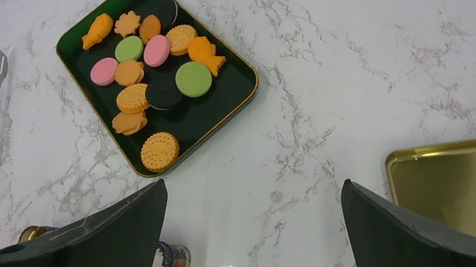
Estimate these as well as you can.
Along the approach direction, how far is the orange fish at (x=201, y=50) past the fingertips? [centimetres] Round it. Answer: 28 centimetres forward.
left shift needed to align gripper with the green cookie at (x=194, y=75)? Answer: Yes.
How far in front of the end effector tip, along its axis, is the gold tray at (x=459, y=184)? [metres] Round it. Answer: It's 0.08 metres.
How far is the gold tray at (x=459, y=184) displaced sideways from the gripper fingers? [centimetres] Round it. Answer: 19 centimetres to the right, approximately.
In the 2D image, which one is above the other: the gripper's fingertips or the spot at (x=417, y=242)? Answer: The gripper's fingertips appear above the spot at (x=417, y=242) in the 2D image.
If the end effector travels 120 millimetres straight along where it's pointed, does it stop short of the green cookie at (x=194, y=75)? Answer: Yes.
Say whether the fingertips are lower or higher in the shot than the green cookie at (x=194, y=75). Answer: The fingertips are lower in the shot.
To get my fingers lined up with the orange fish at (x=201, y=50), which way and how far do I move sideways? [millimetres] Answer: Close to 66 millimetres to the left.
